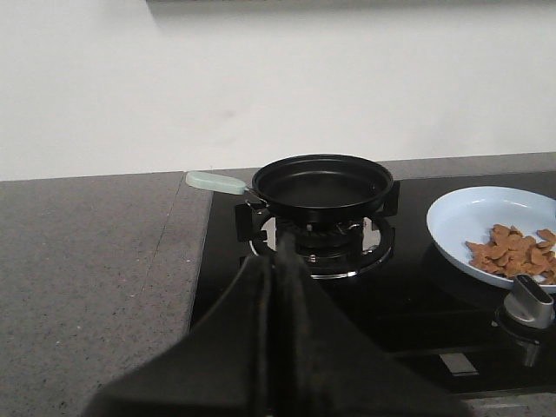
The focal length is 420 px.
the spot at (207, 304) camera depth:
17 inches
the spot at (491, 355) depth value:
14 inches
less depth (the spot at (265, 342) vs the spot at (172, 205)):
the spot at (265, 342)
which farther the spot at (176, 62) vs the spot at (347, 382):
the spot at (176, 62)
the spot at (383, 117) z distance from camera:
30 inches
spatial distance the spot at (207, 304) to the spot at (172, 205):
10 inches
